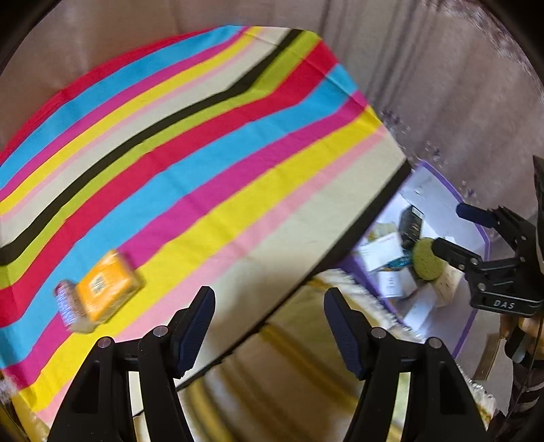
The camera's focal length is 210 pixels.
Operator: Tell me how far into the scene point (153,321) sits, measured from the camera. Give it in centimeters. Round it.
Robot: About 18 centimeters.
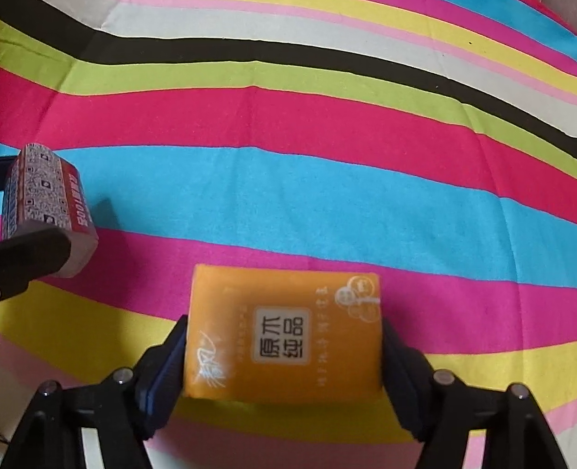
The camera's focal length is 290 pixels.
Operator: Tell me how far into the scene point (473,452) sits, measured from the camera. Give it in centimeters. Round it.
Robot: About 9 centimeters.
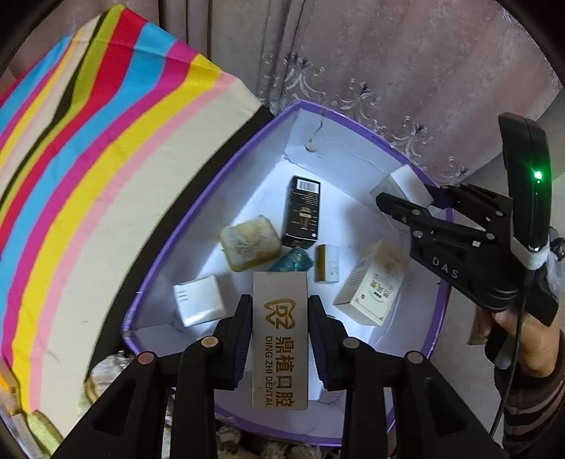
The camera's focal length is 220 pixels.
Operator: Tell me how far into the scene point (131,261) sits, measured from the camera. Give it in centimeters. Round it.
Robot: About 14 centimeters.
